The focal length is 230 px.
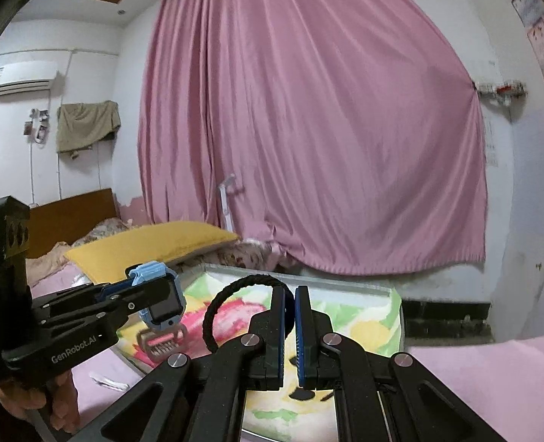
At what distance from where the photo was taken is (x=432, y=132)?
896 mm

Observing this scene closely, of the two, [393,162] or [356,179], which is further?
[356,179]

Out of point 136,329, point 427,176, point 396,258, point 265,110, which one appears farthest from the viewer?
point 265,110

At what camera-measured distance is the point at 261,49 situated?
117.4 cm

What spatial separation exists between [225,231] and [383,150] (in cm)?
85.7

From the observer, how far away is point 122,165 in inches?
83.23

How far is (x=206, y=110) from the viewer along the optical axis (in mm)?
1403

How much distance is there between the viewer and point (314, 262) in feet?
4.433

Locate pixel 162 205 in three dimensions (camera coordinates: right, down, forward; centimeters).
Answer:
(-94.5, -14.0, 185.7)

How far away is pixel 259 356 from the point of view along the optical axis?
7.1 centimetres

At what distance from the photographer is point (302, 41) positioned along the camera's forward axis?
103.6 cm

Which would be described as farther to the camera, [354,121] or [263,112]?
[263,112]

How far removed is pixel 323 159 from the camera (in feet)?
3.969

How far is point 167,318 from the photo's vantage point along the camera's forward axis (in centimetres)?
17.2

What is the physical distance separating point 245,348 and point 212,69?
170.5 cm

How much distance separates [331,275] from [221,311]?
1.119 metres

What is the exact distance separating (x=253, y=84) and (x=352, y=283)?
1327 mm

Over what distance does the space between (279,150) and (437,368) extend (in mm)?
1292

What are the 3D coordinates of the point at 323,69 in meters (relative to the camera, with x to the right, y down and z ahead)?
(0.260, -0.819, 1.038)

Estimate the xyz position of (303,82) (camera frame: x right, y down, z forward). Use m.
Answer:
(0.163, -0.774, 1.123)

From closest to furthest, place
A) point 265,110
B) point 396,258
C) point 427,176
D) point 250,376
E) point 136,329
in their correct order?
1. point 250,376
2. point 136,329
3. point 427,176
4. point 396,258
5. point 265,110

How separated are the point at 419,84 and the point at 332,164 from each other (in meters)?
0.668

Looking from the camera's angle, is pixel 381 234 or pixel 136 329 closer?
pixel 136 329
